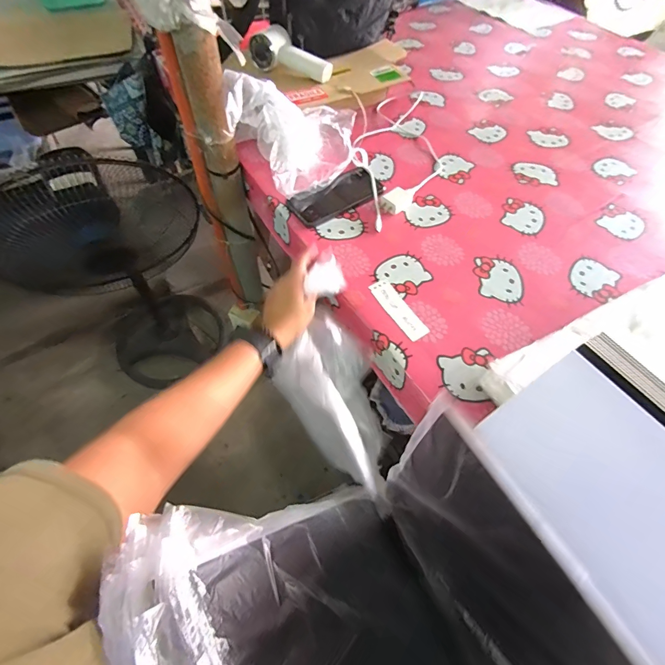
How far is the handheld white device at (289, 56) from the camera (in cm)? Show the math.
Edge pixels: (255, 34), (323, 83)
Actual size ≈ 16.3 cm
Apparent size = sqrt((323 - 255)^2 + (83 - 34)^2) = 84 px
Focal length ≈ 360 px
Distance = focal length * actual size / apparent size = 360 * 16.3 / 84 = 69.9 cm
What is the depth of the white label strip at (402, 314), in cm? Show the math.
Edge pixels: (374, 282), (422, 338)
Actual size ≈ 10.3 cm
Apparent size = sqrt((422 - 374)^2 + (338 - 282)^2) = 74 px
Distance = focal length * actual size / apparent size = 360 * 10.3 / 74 = 50.1 cm
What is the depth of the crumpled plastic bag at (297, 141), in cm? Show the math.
Edge pixels: (225, 112), (355, 113)
Actual size ≈ 21.9 cm
Apparent size = sqrt((355 - 225)^2 + (113 - 112)^2) = 130 px
Distance = focal length * actual size / apparent size = 360 * 21.9 / 130 = 60.6 cm
